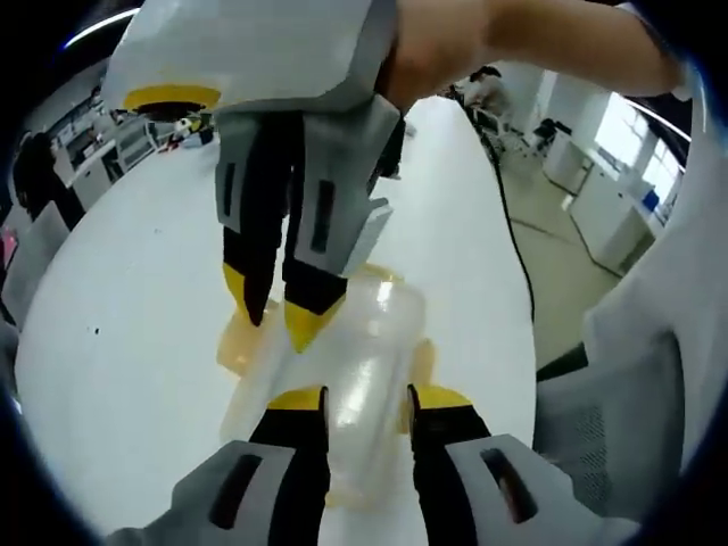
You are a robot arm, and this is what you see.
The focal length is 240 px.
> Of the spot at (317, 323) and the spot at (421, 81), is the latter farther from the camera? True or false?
False
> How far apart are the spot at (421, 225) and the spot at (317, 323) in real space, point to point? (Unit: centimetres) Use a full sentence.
The Euclidean distance from the spot at (421, 225) to the spot at (317, 323) measures 27.8 cm.
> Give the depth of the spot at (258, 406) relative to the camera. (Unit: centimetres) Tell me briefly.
The spot at (258, 406) is at a depth of 18.0 cm.
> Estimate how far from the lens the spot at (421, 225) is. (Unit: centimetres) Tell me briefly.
The spot at (421, 225) is at a depth of 35.1 cm.
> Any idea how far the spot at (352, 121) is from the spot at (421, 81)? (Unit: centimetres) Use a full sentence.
The spot at (352, 121) and the spot at (421, 81) are 3.0 cm apart.
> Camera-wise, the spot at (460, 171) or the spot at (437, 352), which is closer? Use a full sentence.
Comparing the spot at (460, 171) with the spot at (437, 352), the nearer to the camera is the spot at (437, 352).
